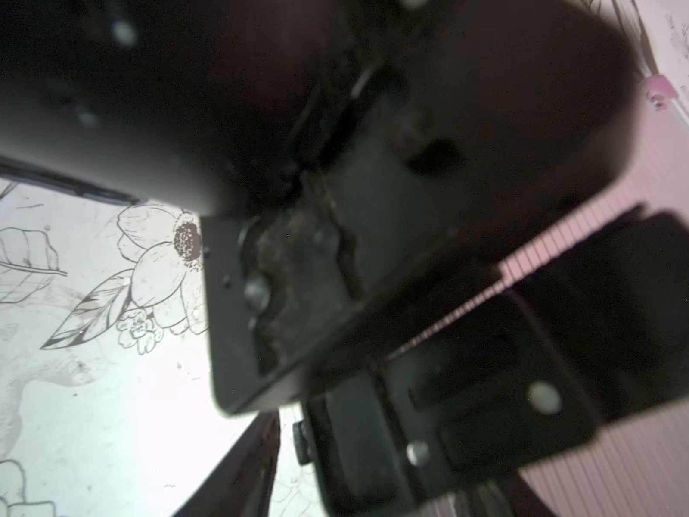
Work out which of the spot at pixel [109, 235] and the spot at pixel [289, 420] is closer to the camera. The spot at pixel [289, 420].
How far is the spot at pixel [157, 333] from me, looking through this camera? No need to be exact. 16 cm.
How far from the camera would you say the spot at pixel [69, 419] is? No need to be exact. 15 cm.
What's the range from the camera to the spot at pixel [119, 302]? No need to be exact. 17 cm.
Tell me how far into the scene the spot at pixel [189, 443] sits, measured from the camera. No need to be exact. 15 cm.
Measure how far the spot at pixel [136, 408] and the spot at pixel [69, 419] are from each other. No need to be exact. 3 cm.
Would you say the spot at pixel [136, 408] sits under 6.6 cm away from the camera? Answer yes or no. No.
